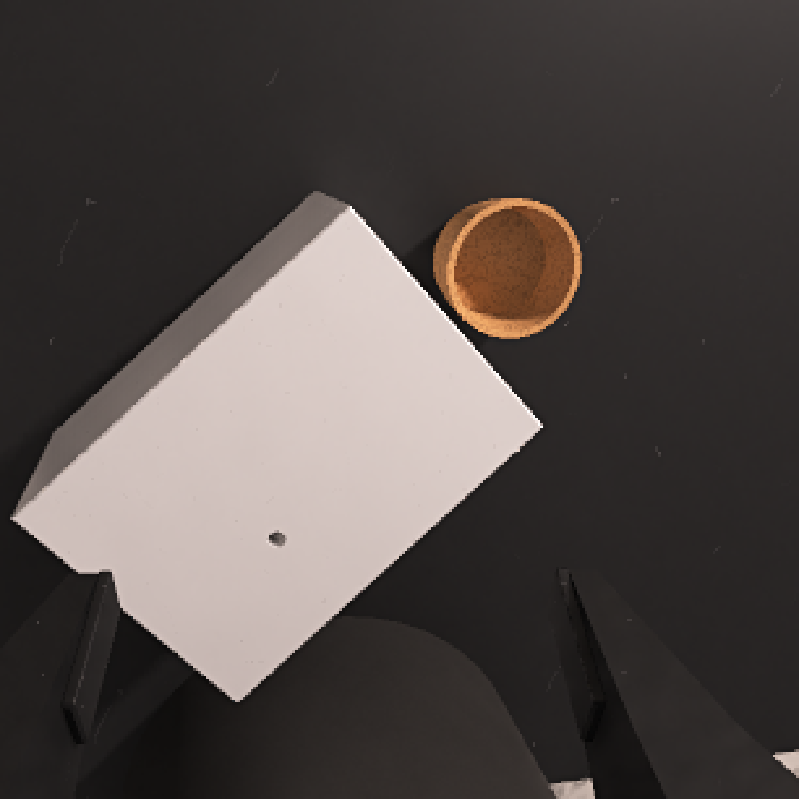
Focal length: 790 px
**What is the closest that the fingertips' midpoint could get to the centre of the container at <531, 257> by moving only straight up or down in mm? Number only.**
74

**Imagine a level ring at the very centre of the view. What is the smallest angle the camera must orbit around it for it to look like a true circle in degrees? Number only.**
23

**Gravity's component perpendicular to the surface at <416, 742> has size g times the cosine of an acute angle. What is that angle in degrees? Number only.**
89

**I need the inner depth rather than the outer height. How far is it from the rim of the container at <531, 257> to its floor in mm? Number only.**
16

